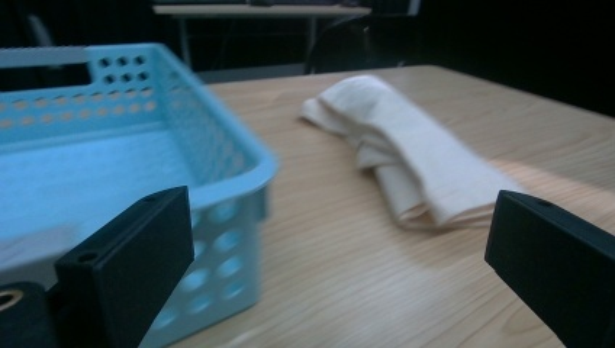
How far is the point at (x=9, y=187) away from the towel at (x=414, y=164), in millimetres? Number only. 303
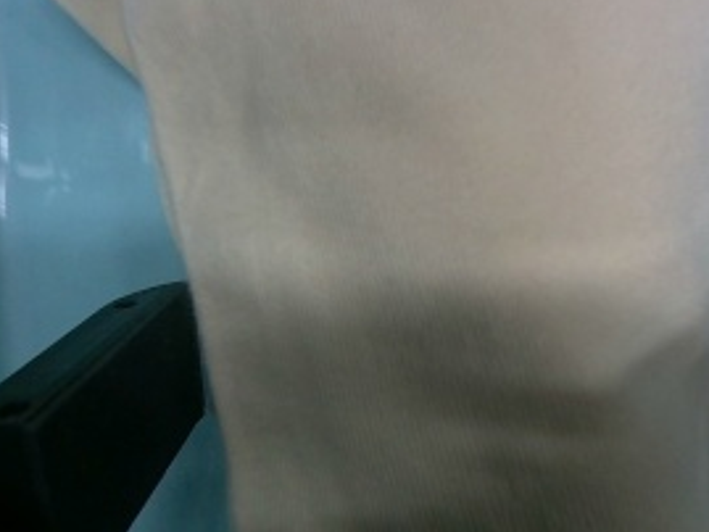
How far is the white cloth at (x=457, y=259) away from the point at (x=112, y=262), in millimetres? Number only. 69
